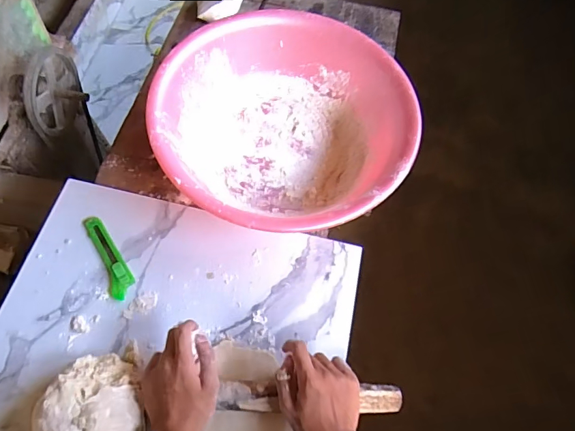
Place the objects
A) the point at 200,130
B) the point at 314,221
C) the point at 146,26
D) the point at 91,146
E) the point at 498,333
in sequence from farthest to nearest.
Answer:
the point at 146,26 > the point at 498,333 > the point at 91,146 > the point at 200,130 > the point at 314,221

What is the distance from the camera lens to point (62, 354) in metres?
0.554

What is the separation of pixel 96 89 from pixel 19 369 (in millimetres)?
1525

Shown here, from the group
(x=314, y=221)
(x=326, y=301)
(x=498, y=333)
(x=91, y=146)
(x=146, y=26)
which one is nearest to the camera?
(x=314, y=221)

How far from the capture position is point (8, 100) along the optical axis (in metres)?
0.900

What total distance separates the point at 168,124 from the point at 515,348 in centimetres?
171.1

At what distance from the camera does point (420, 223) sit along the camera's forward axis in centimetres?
193.8

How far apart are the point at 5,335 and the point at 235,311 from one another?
1.057 ft

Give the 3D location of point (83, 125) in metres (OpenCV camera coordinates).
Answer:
(-0.571, -0.252, 1.128)

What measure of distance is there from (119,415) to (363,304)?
1.073 metres

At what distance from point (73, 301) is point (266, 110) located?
458 mm

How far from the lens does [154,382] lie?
0.487 m

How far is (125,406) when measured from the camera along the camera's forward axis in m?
0.489

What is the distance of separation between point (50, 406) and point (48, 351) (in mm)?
118

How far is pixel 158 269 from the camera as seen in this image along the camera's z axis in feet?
2.030

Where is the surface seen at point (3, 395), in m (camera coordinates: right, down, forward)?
(-0.375, 0.237, 0.529)

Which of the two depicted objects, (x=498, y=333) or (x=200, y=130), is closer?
(x=200, y=130)

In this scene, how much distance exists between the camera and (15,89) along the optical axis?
3.001 ft

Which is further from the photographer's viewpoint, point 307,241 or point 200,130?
point 200,130

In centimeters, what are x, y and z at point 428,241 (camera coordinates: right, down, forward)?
(63.8, 11.5, 194.1)

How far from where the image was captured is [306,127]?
2.509 ft

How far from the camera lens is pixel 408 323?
1.464 m

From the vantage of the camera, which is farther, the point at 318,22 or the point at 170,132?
the point at 318,22
